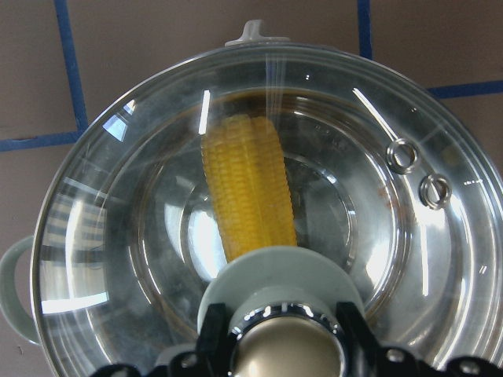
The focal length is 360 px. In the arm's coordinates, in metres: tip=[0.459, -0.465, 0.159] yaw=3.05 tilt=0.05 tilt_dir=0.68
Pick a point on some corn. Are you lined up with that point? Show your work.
Corn: at (247, 184)
Where the gripper would land: (280, 322)
Gap right in the image: about -0.017 m
Gap up in the image: about 0.054 m
Image right, in the arm's axes = (cos(yaw), sin(yaw)) = (cos(3.05), sin(3.05)) = (-0.996, 0.091)
Image up, in the arm's axes = (-sin(yaw), cos(yaw)) = (-0.091, -0.996)
Move = gap right * image right + gap up * image up = -0.017 * (-0.996, 0.091) + 0.054 * (-0.091, -0.996) = (0.012, -0.055) m
New position = tip + move = (0.459, -0.465) + (0.012, -0.055) = (0.471, -0.520) m
Distance to move = sqrt(0.012^2 + (-0.055)^2) = 0.056 m
Lined up (within 0.02 m)? 0.056 >= 0.02, so no
